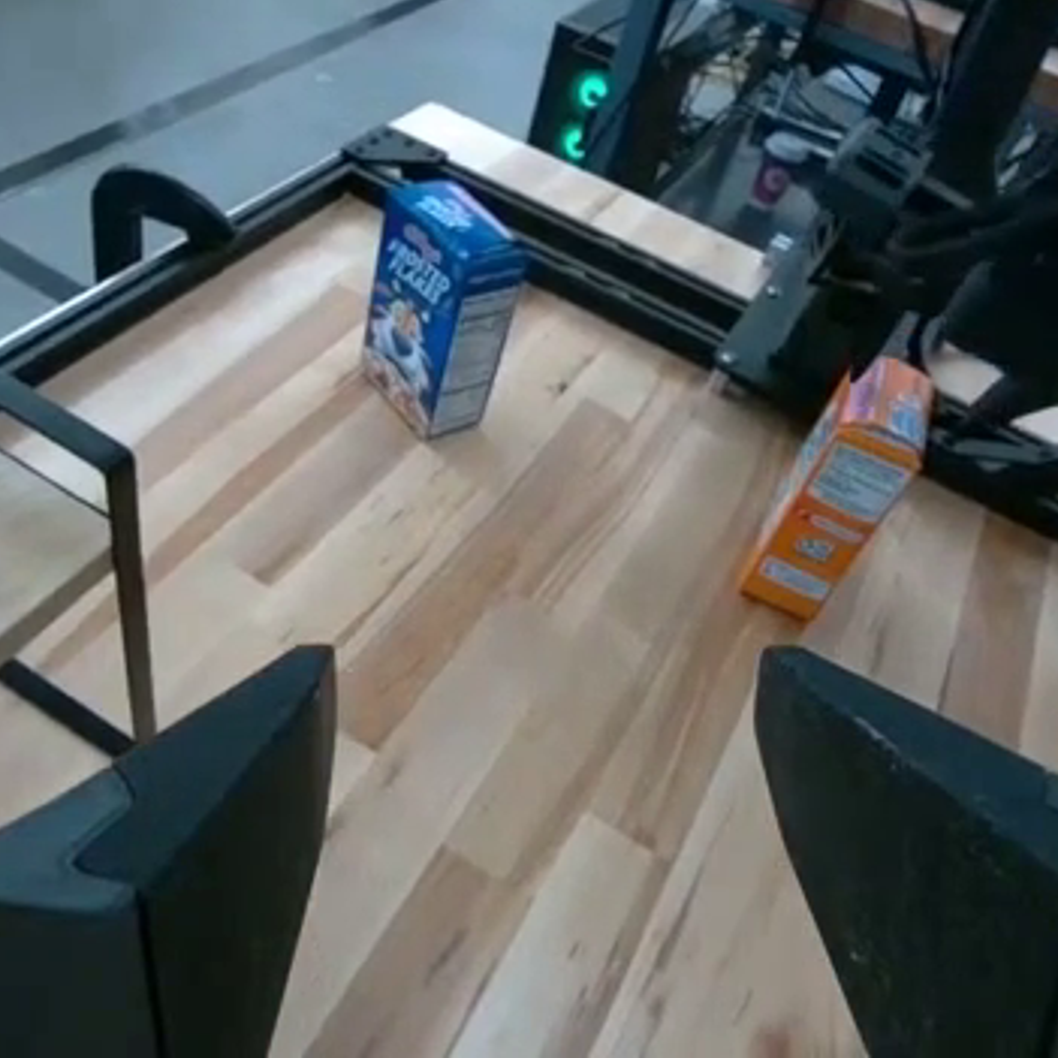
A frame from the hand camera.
1. One statement says the orange box seen at x=857, y=465 is right of the image centre; another says it is left. Which should be accepted, the first or the second?
The first.
2. Because of the orange box seen at x=857, y=465, which side of the frame is the safe lane, right or left?
Left.
